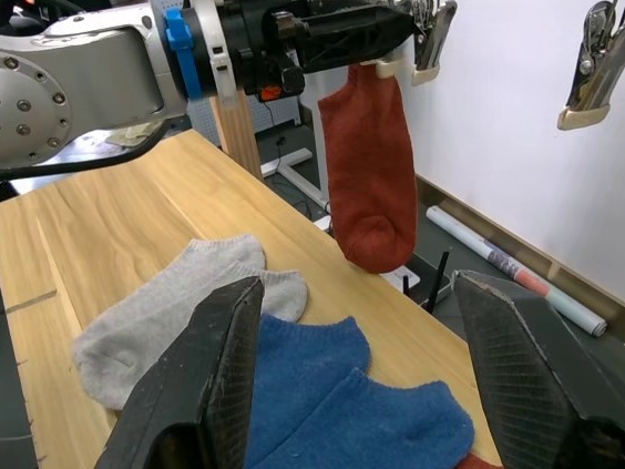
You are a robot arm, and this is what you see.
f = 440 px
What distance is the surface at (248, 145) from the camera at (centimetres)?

61.3 cm

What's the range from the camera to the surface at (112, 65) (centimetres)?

21.8 cm

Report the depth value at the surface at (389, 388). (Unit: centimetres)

30.0 cm

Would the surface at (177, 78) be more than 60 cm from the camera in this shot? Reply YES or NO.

NO

